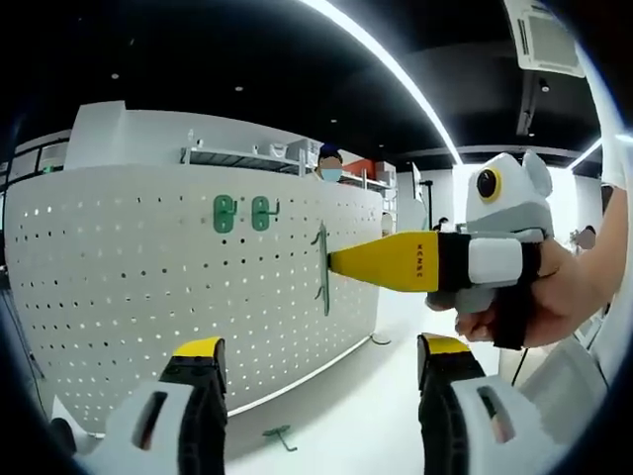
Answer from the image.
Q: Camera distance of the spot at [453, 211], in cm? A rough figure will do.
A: 478 centimetres
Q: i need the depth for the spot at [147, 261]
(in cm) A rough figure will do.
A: 17 centimetres
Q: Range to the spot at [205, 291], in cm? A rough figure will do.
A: 22 centimetres
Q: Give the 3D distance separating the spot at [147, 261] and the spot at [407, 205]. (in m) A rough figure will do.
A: 5.64 metres
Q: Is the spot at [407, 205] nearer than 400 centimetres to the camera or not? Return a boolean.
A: False
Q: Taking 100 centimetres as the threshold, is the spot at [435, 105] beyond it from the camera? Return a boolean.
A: True
